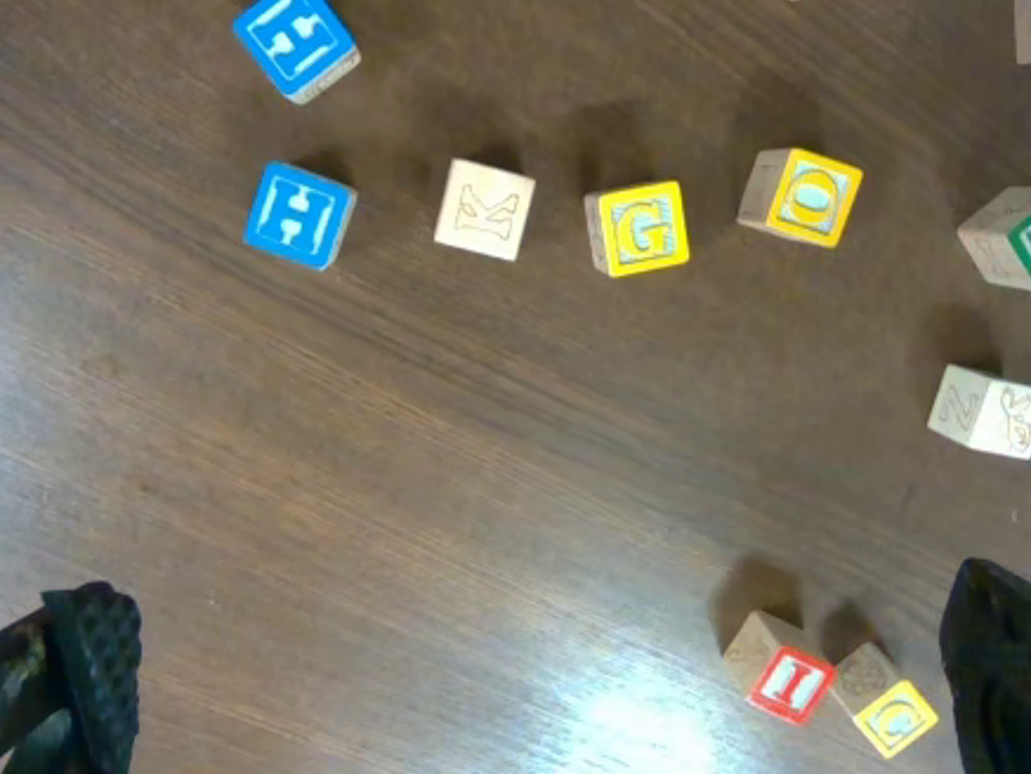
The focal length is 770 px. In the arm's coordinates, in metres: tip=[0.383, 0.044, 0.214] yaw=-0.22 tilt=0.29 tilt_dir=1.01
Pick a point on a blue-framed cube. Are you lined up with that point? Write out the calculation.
Blue-framed cube: pixel (305, 204)
Where the gripper would land: (462, 335)
Gap right in the picture ≈ -0.055 m
Gap up in the picture ≈ 0.051 m
Picture right, in the arm's axes = (cos(yaw), sin(yaw)) = (cos(-0.22), sin(-0.22)) = (0.976, -0.218)
Picture up, in the arm's axes = (-sin(yaw), cos(yaw)) = (0.218, 0.976)
Move = gap right × picture right + gap up × picture up = -0.055 × (0.976, -0.218) + 0.051 × (0.218, 0.976) = (-0.043, 0.062) m
New position = tip + move = (0.383, 0.044) + (-0.043, 0.062) = (0.340, 0.106) m
Length of the move = √((-0.043)² + 0.062²) = 0.075 m
Lined up (within 0.02 m)? 0.075 ≥ 0.02, so no
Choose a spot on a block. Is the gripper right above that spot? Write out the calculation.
Block: pixel (293, 34)
Where the gripper would land: (462, 335)
Gap right in the picture ≈ -0.057 m
Gap up in the picture ≈ 0.108 m
Picture right, in the arm's axes = (cos(yaw), sin(yaw)) = (cos(-0.22), sin(-0.22)) = (0.976, -0.218)
Picture up, in the arm's axes = (-sin(yaw), cos(yaw)) = (0.218, 0.976)
Move = gap right × picture right + gap up × picture up = -0.057 × (0.976, -0.218) + 0.108 × (0.218, 0.976) = (-0.032, 0.118) m
New position = tip + move = (0.383, 0.044) + (-0.032, 0.118) = (0.351, 0.162) m
Length of the move = √((-0.032)² + 0.118²) = 0.122 m
Lined up (within 0.02 m)? 0.122 ≥ 0.02, so no
